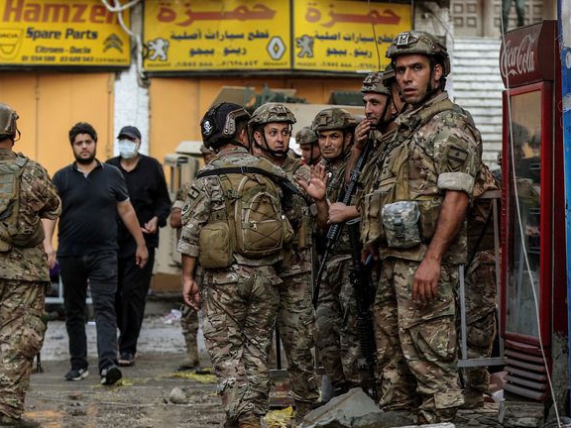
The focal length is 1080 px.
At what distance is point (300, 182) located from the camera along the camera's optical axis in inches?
262

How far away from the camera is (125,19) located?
15.2 metres

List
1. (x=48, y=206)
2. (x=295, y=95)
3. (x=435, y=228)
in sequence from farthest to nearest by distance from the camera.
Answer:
(x=295, y=95) → (x=48, y=206) → (x=435, y=228)

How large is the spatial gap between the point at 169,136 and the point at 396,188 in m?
9.86

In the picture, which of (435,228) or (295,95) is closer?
(435,228)

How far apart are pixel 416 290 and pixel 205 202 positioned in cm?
146

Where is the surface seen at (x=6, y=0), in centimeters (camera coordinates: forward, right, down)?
(1509, -386, -296)

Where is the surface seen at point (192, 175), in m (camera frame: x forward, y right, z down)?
(11.71, -1.00, -0.41)

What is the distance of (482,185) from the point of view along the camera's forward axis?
643cm

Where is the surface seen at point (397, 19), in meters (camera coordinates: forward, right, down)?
(15.75, 1.63, -2.85)

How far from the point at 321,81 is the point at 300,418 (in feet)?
31.3

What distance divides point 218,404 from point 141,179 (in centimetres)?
296

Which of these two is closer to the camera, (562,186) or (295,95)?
(562,186)

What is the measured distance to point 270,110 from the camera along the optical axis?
6581mm

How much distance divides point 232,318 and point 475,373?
156 cm

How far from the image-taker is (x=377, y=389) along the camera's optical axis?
631cm

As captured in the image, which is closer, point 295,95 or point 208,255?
point 208,255

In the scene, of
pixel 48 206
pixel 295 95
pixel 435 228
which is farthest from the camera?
pixel 295 95

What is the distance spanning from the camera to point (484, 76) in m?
16.1

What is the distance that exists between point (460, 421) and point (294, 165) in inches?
87.6

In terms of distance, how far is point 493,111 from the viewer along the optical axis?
1604 centimetres

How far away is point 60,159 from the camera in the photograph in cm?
1494

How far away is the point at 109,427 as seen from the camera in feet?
23.2
